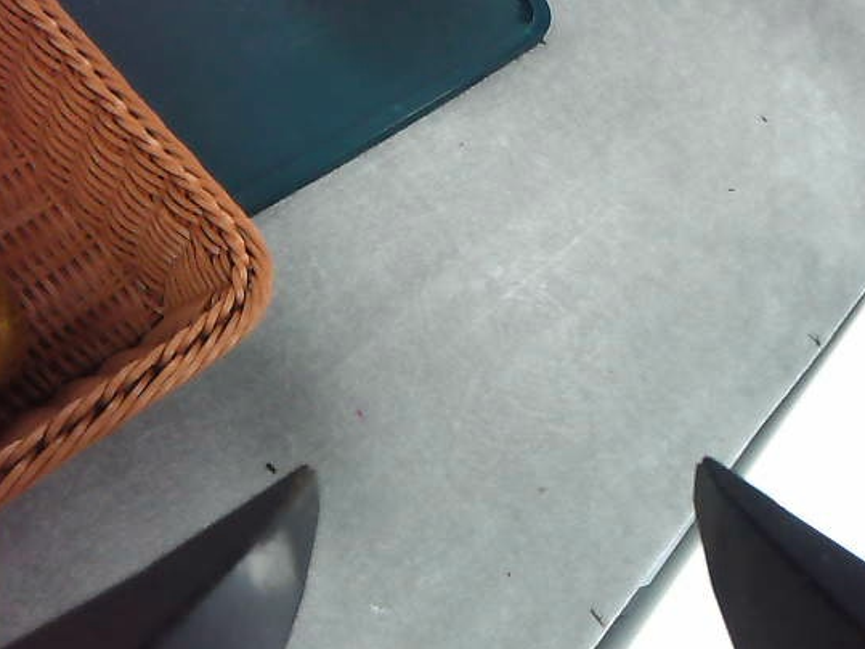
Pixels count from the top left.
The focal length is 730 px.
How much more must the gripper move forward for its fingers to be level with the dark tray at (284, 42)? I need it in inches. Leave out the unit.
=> 11.8
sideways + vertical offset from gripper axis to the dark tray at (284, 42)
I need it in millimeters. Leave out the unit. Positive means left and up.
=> [118, 67]
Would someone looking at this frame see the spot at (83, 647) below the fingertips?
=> yes
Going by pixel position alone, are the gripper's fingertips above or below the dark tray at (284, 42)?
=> below
